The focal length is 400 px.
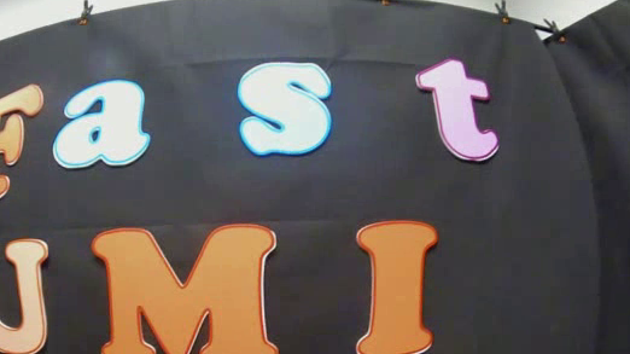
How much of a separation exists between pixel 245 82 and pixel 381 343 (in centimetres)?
66.0

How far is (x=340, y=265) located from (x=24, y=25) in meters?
1.150

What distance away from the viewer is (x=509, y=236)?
0.777 metres

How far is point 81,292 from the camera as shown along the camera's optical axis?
63.4cm

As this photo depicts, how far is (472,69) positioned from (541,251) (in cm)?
52.2

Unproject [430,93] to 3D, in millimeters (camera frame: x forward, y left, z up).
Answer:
(870, -265, 228)

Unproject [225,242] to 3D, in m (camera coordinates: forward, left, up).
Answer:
(0.690, 0.162, -0.133)

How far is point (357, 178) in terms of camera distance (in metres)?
0.770

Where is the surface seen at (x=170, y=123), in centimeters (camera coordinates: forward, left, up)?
(76.9, 28.6, 13.5)

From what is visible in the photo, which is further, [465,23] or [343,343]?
[465,23]

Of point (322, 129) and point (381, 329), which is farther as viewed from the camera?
point (322, 129)

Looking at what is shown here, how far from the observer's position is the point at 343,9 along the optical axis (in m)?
0.934

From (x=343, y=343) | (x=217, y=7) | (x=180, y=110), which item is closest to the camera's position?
(x=343, y=343)

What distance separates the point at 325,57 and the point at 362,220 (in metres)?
0.429

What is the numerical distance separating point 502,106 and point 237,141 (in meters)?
0.641

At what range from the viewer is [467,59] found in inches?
36.75

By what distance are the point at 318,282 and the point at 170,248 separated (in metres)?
0.281

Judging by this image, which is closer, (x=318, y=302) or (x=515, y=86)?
(x=318, y=302)

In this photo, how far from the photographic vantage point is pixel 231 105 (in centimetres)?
79.7

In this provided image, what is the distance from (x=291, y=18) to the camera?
90.1cm

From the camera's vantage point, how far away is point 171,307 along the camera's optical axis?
640 millimetres

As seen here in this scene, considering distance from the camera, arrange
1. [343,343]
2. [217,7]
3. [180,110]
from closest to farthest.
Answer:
[343,343], [180,110], [217,7]

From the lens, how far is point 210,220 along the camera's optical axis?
2.317 feet
